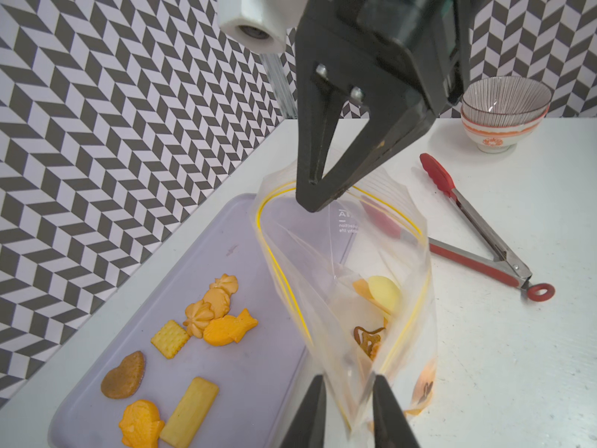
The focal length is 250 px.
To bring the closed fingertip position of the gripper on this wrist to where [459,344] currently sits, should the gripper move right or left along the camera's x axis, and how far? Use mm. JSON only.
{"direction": "right", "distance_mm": 144}

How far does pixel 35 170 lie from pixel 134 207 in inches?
5.01

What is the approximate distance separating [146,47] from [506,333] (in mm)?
663

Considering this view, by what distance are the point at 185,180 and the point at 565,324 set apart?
0.64 m

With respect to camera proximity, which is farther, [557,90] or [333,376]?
[557,90]

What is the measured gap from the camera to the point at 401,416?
66 mm

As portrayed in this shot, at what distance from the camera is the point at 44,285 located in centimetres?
42.9

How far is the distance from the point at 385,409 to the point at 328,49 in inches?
5.08

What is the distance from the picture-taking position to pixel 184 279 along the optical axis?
416mm

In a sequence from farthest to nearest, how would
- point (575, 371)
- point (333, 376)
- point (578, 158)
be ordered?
point (578, 158), point (575, 371), point (333, 376)

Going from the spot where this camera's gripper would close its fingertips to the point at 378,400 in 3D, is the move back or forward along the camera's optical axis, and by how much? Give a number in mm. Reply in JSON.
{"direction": "back", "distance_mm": 20}

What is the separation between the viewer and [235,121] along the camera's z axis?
0.65 metres

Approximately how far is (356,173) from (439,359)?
199 mm

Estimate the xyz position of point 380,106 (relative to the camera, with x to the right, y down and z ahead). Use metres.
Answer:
(0.036, -0.047, 0.106)

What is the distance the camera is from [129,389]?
0.31 m

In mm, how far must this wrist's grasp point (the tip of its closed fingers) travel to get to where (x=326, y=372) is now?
14

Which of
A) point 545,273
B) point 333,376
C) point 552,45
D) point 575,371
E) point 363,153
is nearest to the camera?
point 333,376

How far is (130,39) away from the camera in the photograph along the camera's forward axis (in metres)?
0.47

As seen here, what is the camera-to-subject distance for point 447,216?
0.32 metres

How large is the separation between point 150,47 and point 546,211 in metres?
0.67

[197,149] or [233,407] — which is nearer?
[233,407]

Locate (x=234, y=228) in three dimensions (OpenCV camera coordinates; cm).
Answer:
(-10.8, 0.9, 45.9)

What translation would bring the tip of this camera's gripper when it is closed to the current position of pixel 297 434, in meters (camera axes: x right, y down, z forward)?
(-0.012, -0.003, -0.029)

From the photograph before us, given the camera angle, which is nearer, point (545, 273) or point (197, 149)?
point (545, 273)

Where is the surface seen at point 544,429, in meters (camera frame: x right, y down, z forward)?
(0.191, 0.150, 0.166)

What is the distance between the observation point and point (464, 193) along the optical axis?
338 millimetres

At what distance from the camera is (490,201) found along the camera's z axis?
316mm
